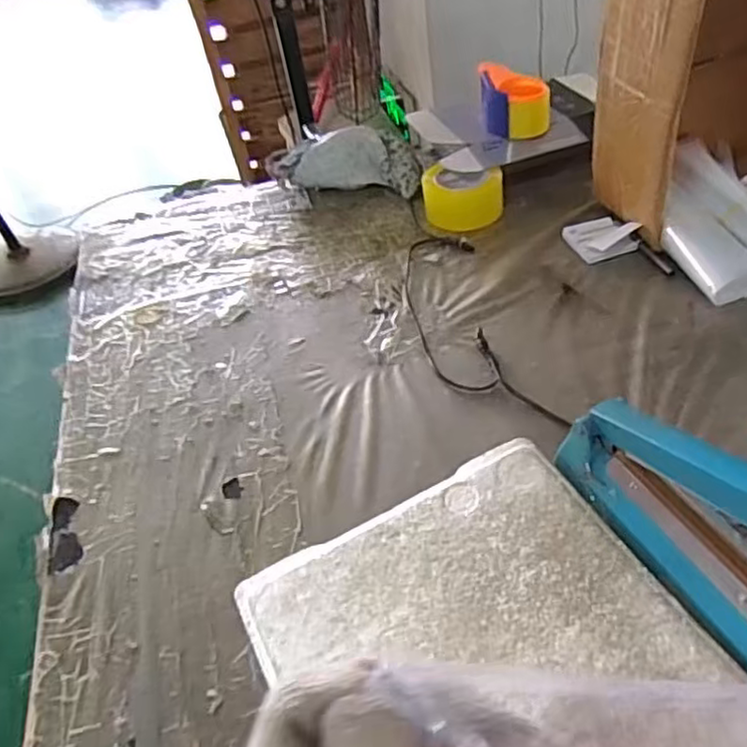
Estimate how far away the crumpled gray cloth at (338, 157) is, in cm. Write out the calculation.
Opposite edges: (270, 158), (422, 172)
Real span ≈ 24.6 cm
Span in pixels = √((422 − 270)² + (172 − 158)²) = 153 px
Focal length ≈ 680 px
Depth = focal length × real span / span in pixels = 680 × 24.6 / 153 = 109.3 cm
